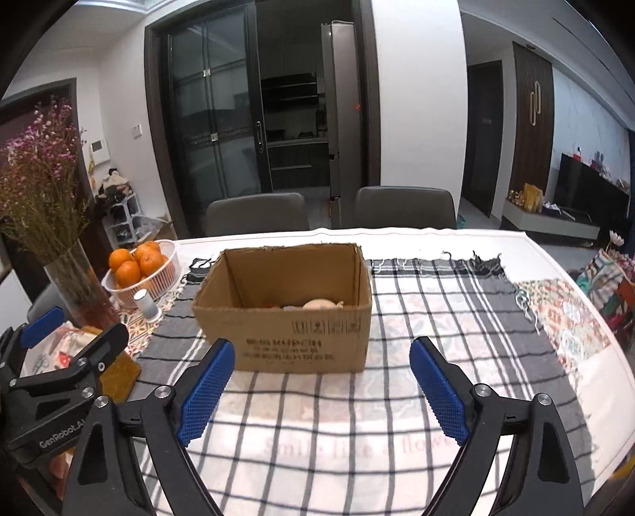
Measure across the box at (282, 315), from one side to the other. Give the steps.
True size ≈ 20.2 cm
Edges: (280, 247), (284, 372)
Apparent size = √((284 - 280)² + (372 - 247)²) = 125 px
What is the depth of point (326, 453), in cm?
26.1
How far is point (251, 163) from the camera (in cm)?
152.5
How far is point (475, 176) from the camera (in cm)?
275.9
